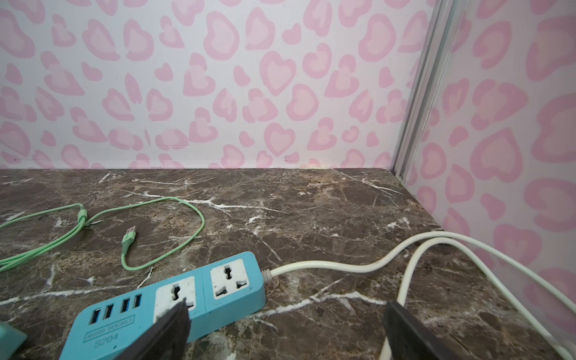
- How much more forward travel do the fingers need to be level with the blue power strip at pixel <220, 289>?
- About 7 centimetres, forward only.
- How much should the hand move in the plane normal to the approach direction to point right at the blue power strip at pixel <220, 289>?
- Move 6 centimetres to the left and 9 centimetres down.
